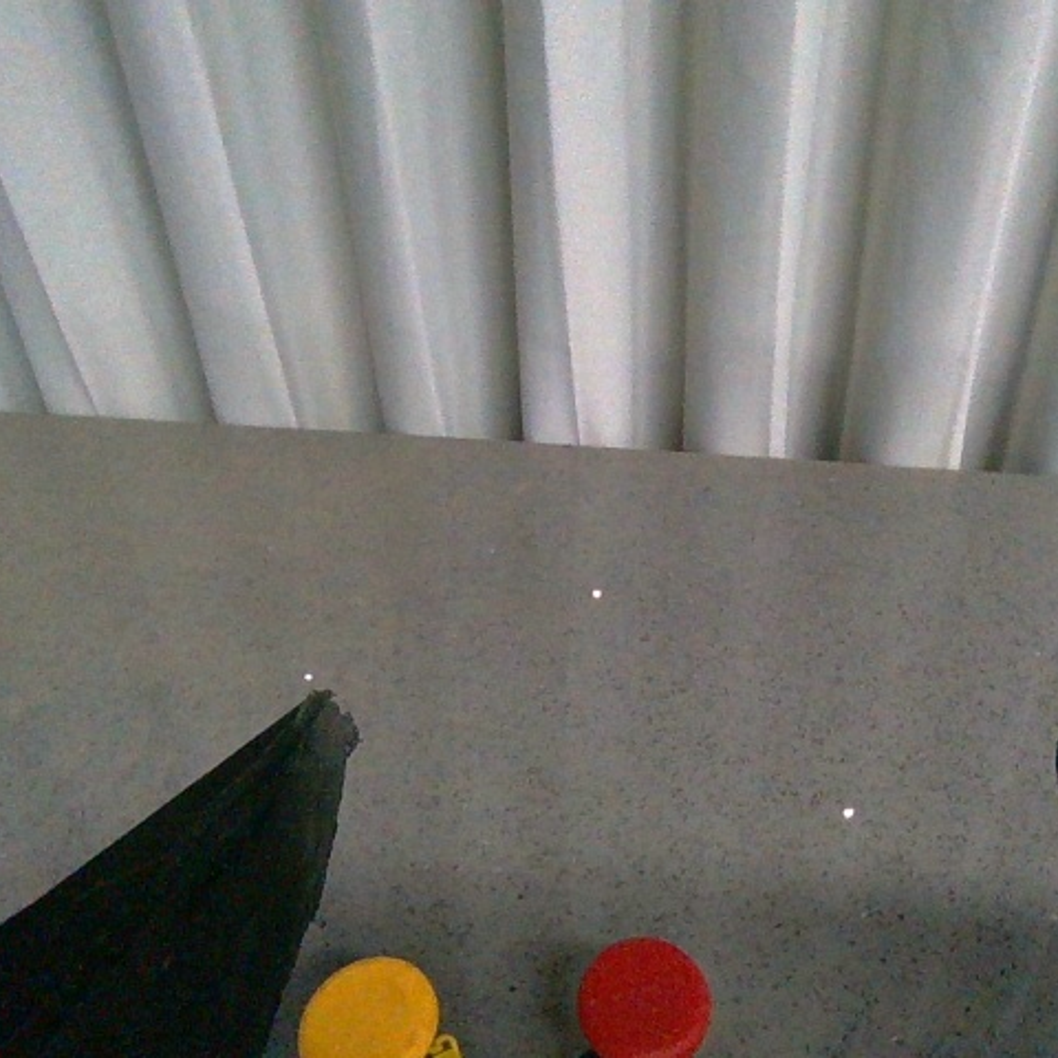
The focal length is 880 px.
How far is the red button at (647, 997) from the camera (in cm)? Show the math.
Real size: about 3.7 cm
Edges: (578, 997), (710, 997)
Apparent size = 710 - 578 = 132 px
Depth = focal length * real size / apparent size = 880 * 3.7 / 132 = 24.7 cm
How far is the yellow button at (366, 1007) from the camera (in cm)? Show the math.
Real size: about 3.7 cm
Edges: (305, 1007), (439, 1007)
Apparent size = 439 - 305 = 134 px
Depth = focal length * real size / apparent size = 880 * 3.7 / 134 = 24.3 cm
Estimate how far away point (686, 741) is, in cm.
43.2
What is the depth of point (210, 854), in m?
0.073
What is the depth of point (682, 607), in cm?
53.4
